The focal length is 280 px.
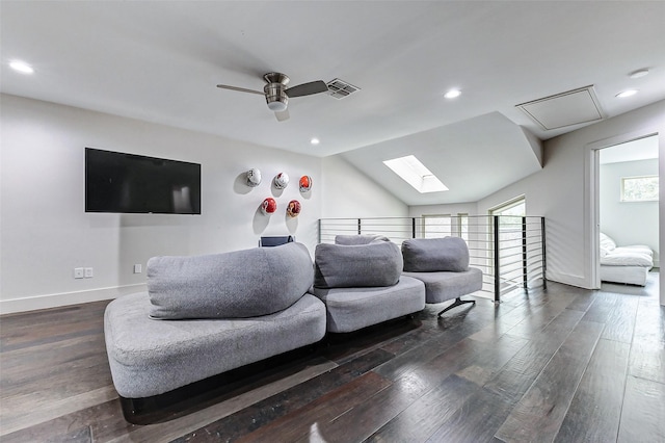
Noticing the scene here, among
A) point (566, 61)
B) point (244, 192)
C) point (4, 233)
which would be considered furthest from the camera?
point (244, 192)

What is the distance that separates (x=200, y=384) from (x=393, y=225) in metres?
5.63

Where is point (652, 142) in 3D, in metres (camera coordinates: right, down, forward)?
(5.17, -1.27, 4.54)

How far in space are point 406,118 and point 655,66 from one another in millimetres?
2296

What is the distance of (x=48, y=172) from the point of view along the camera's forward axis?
3.21 metres

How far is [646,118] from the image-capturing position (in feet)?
11.3

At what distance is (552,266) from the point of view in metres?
4.52

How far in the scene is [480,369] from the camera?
5.88ft

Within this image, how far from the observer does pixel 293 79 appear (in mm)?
2729

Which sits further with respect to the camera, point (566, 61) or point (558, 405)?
point (566, 61)

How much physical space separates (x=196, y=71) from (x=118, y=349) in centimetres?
236

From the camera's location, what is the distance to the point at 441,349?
2.08 metres

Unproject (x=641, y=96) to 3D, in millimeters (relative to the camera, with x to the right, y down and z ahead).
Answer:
(3498, -1417, 3174)

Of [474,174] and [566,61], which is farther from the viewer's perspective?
[474,174]

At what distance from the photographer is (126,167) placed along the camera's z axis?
3.49 meters

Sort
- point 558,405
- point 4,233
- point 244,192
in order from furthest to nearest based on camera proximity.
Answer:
point 244,192 → point 4,233 → point 558,405

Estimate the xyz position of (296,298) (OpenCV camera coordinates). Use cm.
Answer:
(-24, 52, 188)

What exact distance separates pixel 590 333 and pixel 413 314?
1.46m

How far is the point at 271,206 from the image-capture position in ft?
16.2

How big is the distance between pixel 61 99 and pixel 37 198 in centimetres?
114

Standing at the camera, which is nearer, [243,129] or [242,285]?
[242,285]

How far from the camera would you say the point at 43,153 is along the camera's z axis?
3.19m

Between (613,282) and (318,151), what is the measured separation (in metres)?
5.28
